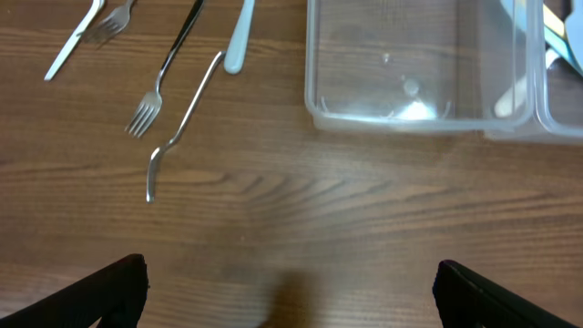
Question: If I want the fingers aimed exactly at the bent white utensil at (69, 46), how do I shift them without going forward?
Answer: Left: 26.7 cm and up: 4.6 cm.

Question: How much more forward travel do the fingers need to be level with the bent white utensil at (69, 46)?
Answer: About 30.6 cm.

